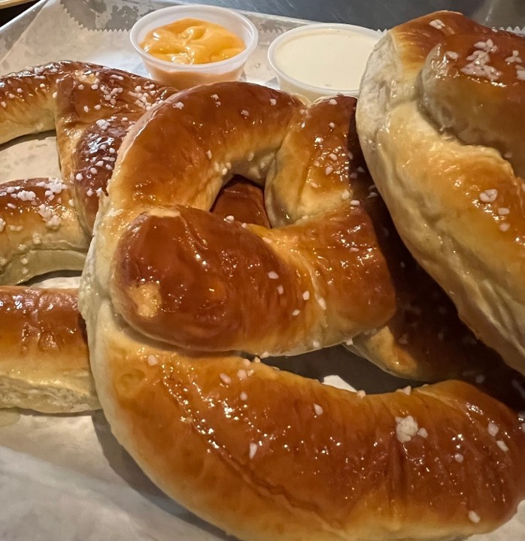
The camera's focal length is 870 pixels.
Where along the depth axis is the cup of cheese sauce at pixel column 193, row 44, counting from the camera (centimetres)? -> 43.9 centimeters
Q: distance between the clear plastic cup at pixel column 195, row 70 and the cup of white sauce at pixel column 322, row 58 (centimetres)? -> 6.6 centimeters
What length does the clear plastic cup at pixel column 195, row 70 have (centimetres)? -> 6.1 centimeters
